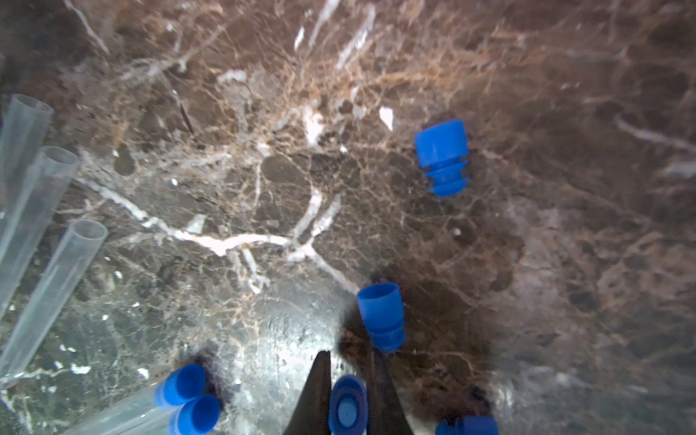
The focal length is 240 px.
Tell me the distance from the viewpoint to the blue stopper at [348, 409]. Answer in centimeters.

7.9 centimeters.

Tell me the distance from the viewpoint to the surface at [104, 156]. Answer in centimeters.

13.9 centimeters.

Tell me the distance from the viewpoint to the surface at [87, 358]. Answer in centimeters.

15.3 centimeters.

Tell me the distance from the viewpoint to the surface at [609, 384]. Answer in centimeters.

7.7 centimeters.

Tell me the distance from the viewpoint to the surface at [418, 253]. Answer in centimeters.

9.2 centimeters.

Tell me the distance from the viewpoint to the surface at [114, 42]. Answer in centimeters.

13.2 centimeters.

